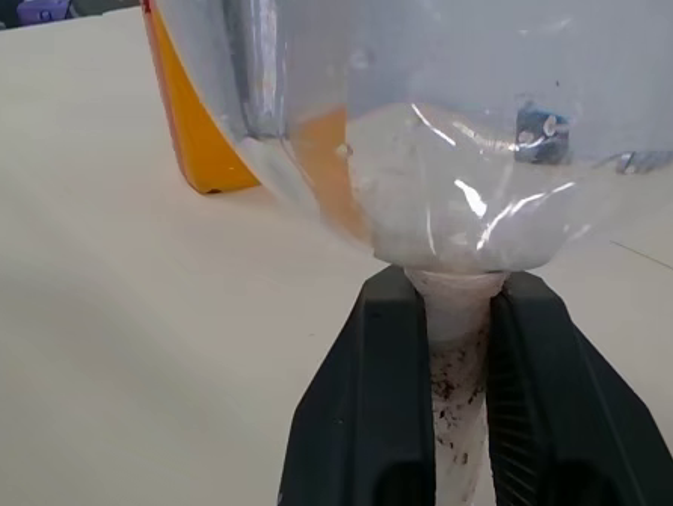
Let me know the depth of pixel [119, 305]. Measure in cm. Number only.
20.3
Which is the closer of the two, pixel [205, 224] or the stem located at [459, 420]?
stem located at [459, 420]
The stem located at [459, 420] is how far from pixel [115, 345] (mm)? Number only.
131
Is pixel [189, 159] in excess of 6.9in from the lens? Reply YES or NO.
YES
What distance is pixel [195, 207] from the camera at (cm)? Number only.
25.4
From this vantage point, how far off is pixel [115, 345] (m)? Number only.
0.187
